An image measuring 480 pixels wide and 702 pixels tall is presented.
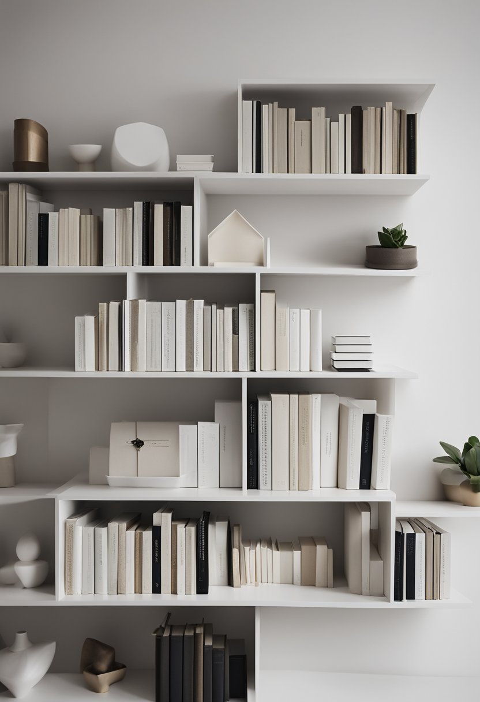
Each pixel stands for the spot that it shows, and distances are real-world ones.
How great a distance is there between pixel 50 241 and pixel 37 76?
0.68m

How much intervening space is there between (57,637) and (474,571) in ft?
5.12

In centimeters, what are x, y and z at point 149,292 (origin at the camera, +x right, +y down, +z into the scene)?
(-33, -21, 228)

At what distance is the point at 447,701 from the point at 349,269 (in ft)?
4.88

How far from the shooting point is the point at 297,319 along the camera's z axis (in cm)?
205

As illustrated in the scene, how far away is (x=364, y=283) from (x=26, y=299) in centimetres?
125

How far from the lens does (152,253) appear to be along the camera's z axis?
206cm

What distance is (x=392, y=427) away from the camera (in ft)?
6.68

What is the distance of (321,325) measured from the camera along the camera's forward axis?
7.26 ft

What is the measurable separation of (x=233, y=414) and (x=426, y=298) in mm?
838

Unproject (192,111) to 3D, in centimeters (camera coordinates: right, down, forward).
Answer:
(-17, -88, 225)

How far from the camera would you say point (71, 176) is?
6.71 feet

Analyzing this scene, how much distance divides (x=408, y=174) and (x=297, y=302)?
1.91 ft

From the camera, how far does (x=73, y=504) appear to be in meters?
2.13

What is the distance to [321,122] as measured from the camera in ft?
6.89

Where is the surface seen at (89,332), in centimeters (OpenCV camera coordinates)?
(-50, -6, 204)

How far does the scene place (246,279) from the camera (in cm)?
226

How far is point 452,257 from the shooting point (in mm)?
2260
